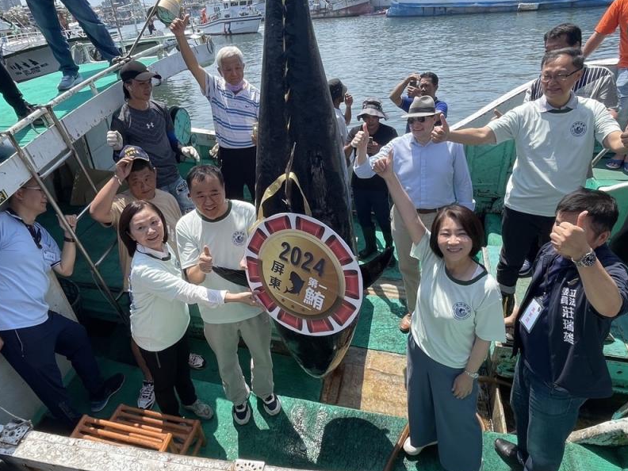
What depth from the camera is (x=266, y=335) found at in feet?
9.73

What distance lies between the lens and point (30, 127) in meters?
3.75

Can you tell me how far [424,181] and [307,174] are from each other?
4.67ft

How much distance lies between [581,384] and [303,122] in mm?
1919

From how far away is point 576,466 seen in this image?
109 inches

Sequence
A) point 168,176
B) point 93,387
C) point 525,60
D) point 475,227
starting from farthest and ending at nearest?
point 525,60, point 168,176, point 93,387, point 475,227

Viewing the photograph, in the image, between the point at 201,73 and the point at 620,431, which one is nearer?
the point at 620,431

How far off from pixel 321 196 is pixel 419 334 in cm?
99

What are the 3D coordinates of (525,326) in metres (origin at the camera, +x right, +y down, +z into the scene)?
(1.16, 0.50, 2.33)

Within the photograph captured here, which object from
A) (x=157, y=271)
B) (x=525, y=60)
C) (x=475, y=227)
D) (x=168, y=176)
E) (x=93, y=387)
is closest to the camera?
(x=475, y=227)

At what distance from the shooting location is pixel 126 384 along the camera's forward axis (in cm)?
364

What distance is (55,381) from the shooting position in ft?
9.52

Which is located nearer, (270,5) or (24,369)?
(270,5)

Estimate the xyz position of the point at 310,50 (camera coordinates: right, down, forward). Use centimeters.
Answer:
(-2, -100, 224)

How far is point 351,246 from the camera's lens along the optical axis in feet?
8.30

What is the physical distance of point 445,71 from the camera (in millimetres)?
23084

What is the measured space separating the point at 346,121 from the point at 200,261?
3.47 meters

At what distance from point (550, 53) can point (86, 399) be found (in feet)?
14.8

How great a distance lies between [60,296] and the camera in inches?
138

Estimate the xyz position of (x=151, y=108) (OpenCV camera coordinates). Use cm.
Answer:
(-153, -120, 384)

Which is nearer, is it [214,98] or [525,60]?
[214,98]

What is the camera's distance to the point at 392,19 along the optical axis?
45.9m

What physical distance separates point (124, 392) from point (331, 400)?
1.83 meters
